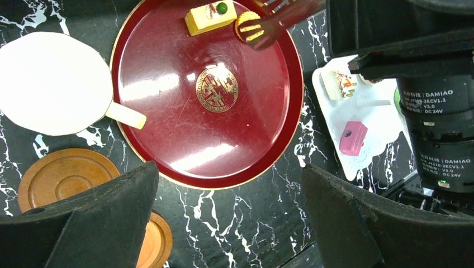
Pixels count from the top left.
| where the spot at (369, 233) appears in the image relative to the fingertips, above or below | Below. |
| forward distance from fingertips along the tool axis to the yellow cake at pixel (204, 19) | 24 centimetres. |
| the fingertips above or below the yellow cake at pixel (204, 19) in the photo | Below. |
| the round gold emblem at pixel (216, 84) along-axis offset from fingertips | 22 centimetres. |
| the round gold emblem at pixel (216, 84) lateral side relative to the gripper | Left. |
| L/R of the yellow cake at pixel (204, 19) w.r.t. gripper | Left. |
